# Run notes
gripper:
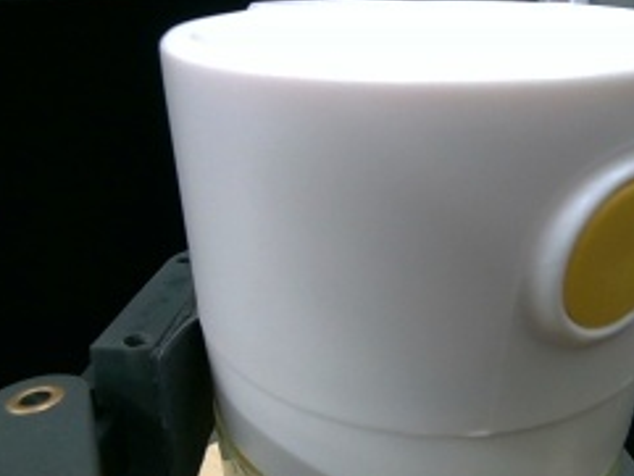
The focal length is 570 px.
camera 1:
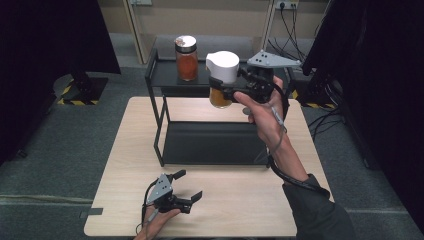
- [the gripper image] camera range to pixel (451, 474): 6.2 cm
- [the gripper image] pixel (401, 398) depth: 5.9 cm
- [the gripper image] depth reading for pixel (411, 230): 5.1 cm
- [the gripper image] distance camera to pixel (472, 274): 5.2 cm
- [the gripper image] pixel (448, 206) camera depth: 4.9 cm
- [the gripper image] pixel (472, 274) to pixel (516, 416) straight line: 1.9 cm
